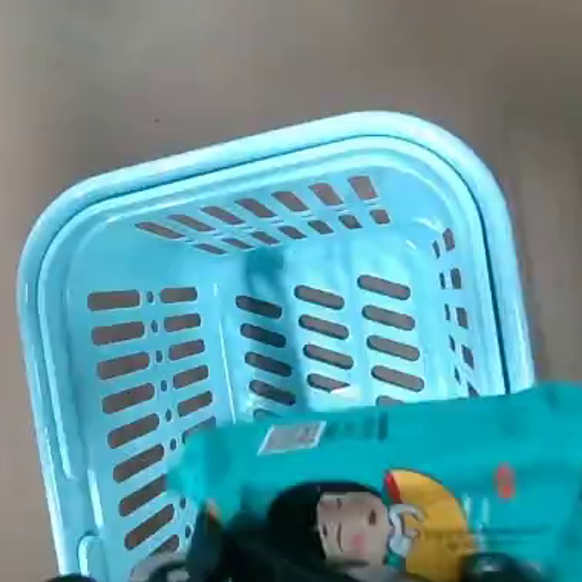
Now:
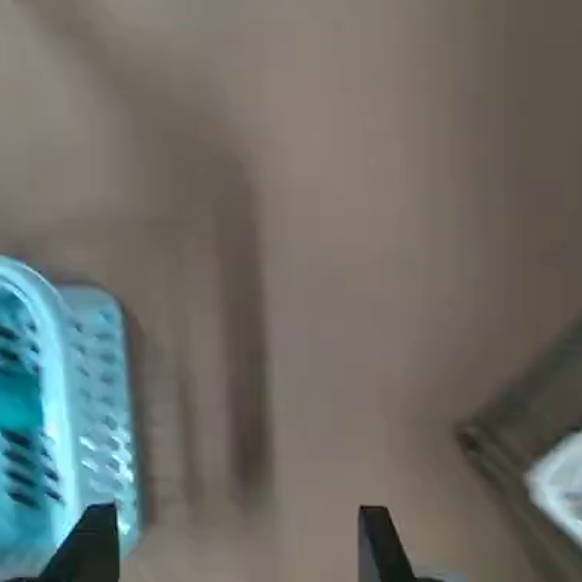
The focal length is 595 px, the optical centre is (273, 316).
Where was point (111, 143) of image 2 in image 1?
[399, 32]
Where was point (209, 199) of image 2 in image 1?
[552, 83]
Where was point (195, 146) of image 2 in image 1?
[526, 13]
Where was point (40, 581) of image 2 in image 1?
on the gripper
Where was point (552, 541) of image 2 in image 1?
out of view
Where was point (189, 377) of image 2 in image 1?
[537, 339]
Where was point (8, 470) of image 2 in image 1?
hidden
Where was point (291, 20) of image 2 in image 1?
out of view
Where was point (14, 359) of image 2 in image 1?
[277, 340]
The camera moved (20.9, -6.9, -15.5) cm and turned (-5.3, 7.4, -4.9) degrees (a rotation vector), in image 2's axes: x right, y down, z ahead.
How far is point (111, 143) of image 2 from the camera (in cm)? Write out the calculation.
Match in image 1: (399, 32)
Lens distortion: small
With the camera's turn undone = (399, 32) rotated by (5.3, -7.4, 4.9) degrees = (351, -23)
Parallax in x = 351 - 111 = 240 px
Pixels from centre = 351 - 273 = 78 px
Depth = (focal length × move right - pixels from centre × move ahead) / parallax = (595 × 20.9 - 78 × (-15.5)) / 240 = (12435.5 - (-1209)) / 240 = 13644.5 / 240 = 56.9 cm
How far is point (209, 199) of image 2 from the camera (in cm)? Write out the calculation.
Match in image 1: (552, 83)
Lens distortion: small
With the camera's turn undone = (552, 83) rotated by (5.3, -7.4, 4.9) degrees = (492, 53)
Parallax in x = 492 - 209 = 283 px
Pixels from centre = 492 - 273 = 219 px
Depth = (focal length × move right - pixels from centre × move ahead) / parallax = (595 × 20.9 - 219 × (-15.5)) / 283 = (12435.5 - (-3394.5)) / 283 = 15830 / 283 = 55.9 cm
